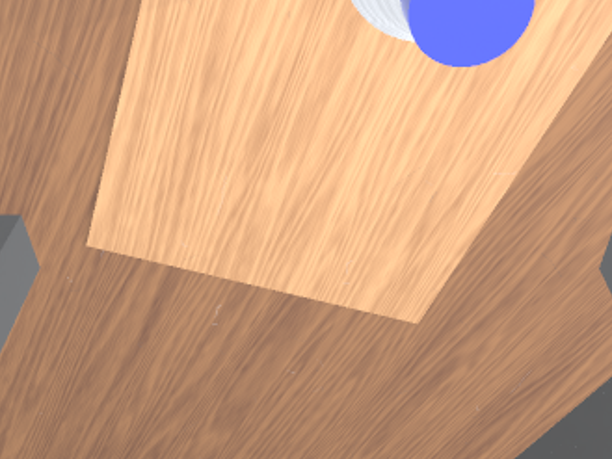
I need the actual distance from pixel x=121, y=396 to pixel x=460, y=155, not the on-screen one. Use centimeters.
29.5
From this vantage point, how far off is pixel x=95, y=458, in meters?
0.524
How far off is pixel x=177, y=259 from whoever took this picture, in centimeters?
39.5
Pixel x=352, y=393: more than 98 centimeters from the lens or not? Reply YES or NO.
NO
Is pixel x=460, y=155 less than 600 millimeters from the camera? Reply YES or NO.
YES
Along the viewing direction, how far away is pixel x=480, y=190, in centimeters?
37.1
